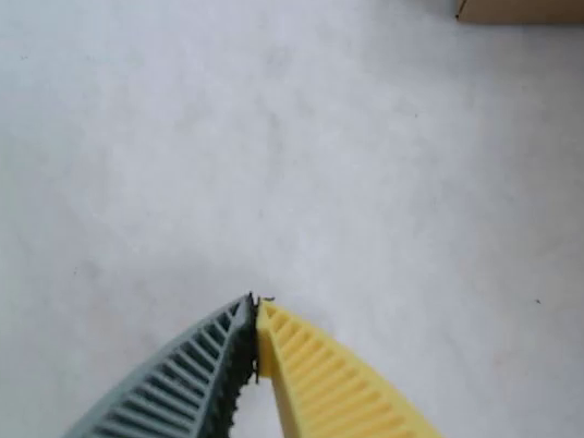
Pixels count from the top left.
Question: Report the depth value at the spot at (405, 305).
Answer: 6.2 inches.

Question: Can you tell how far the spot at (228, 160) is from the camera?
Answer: 6.9 inches.

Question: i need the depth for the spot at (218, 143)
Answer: 7.0 inches.

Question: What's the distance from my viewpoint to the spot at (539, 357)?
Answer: 5.9 inches.

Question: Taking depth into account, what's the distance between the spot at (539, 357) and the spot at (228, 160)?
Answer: 4.7 inches.

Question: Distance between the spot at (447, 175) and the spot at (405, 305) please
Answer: 1.8 inches.

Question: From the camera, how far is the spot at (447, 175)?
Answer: 6.6 inches.

